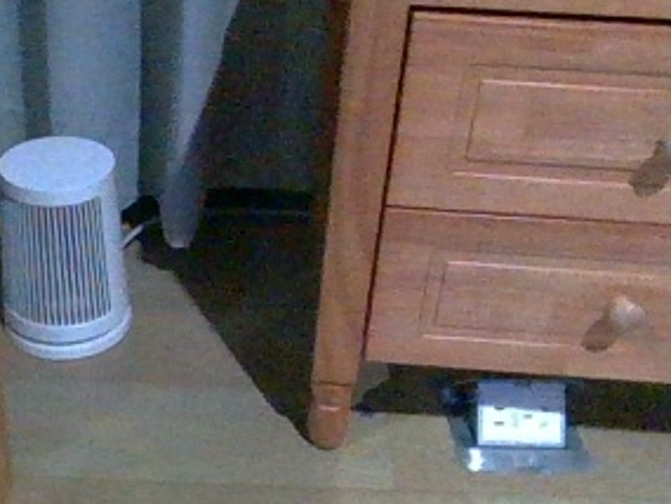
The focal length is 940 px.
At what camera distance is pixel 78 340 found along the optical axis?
3.008ft

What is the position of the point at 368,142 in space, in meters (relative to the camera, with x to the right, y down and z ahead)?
(0.022, -0.077, 0.672)

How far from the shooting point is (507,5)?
62.0cm

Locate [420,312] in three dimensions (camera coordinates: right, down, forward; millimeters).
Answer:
(65, 48, 763)

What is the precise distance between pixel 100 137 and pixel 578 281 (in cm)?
49.0

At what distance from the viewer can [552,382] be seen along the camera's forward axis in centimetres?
92.1

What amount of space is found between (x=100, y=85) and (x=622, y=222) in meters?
0.508

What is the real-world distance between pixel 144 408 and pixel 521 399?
13.93 inches

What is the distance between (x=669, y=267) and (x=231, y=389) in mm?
417

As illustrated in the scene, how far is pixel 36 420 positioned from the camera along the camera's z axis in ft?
2.814

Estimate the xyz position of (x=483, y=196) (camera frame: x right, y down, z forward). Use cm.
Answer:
(10.5, -4.0, 70.1)

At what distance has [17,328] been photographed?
0.918 metres

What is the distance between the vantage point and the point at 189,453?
33.35 inches

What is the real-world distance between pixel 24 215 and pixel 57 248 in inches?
1.73

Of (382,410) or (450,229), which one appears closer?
(450,229)

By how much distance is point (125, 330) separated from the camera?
0.981 meters

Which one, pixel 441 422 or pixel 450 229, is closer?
pixel 450 229

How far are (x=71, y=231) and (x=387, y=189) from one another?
1.064 ft

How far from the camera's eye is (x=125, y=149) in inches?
38.29

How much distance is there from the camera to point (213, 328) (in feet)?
3.274
